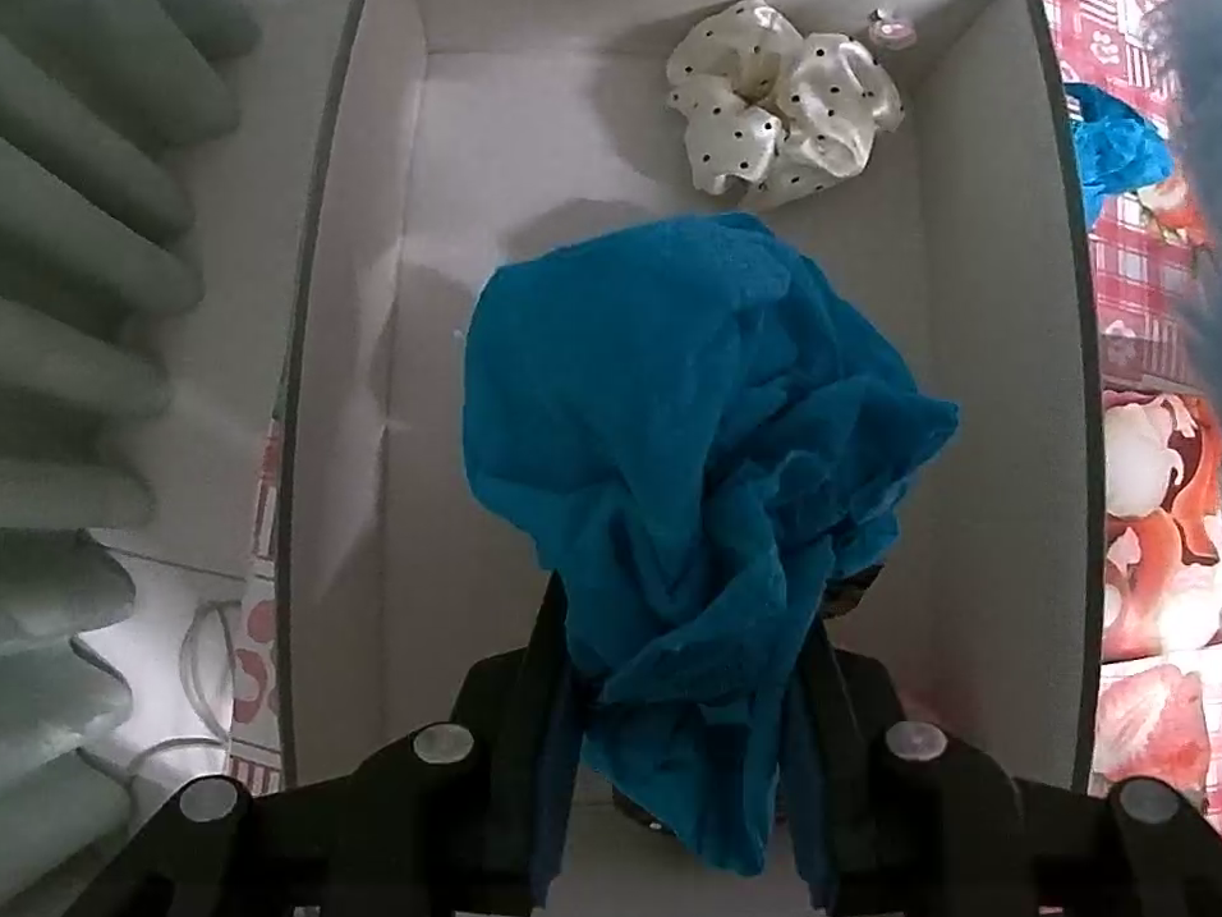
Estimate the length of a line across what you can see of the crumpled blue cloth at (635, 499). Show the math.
Physical size ≈ 4.8 cm
Opposite edges: (461, 422), (831, 586)
Size in pixels = √((831 - 461)² + (586 - 422)²) = 405 px
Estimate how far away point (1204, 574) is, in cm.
21.9
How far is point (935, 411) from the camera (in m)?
0.102
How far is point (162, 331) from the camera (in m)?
0.764
